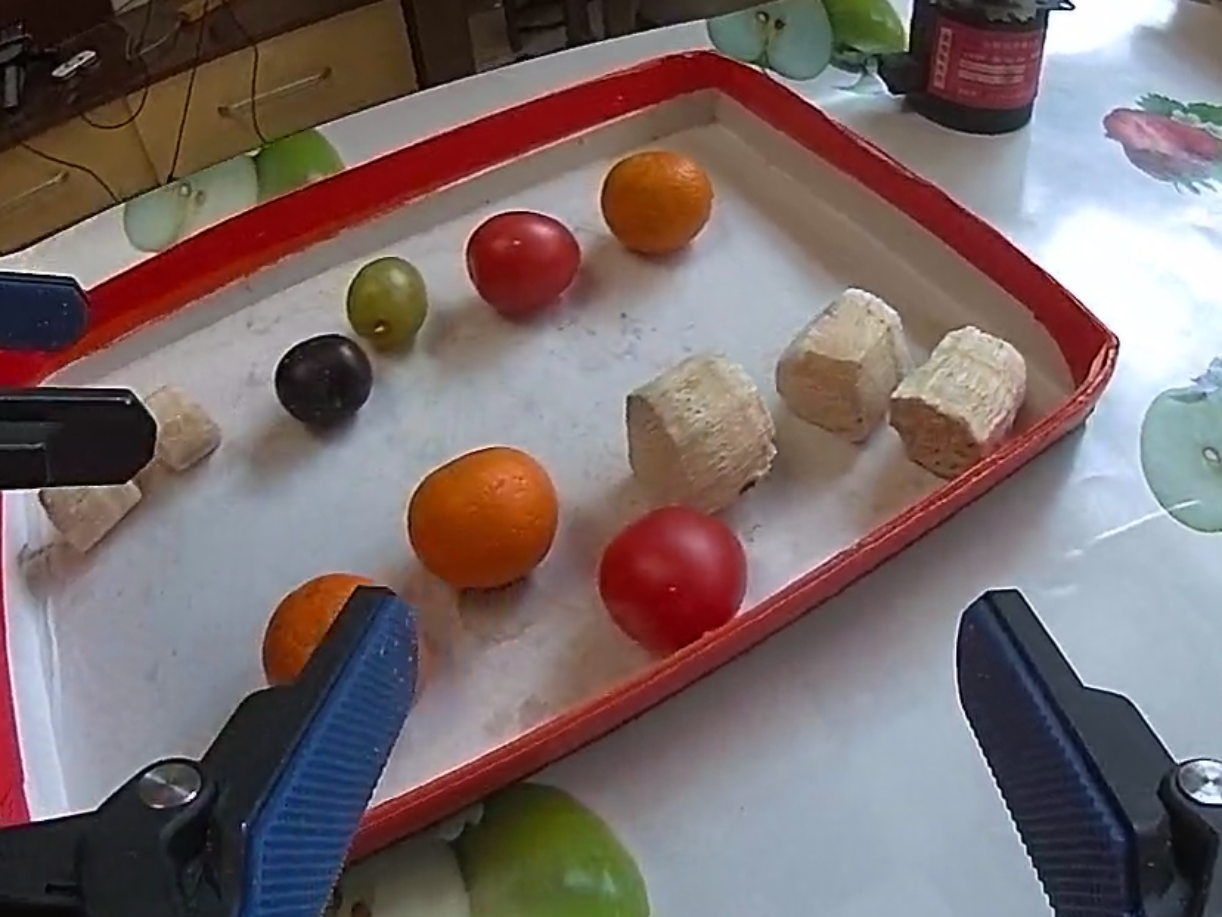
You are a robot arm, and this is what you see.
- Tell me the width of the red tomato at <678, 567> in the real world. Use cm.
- Around 3.2 centimetres
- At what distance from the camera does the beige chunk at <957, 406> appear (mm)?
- Around 213 millimetres
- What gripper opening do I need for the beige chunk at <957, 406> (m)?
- Around 0.028 metres
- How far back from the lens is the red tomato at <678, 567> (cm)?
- Around 18.6 centimetres
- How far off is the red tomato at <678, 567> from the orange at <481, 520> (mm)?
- Around 44 millimetres
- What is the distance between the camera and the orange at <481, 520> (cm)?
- Around 19.4 centimetres
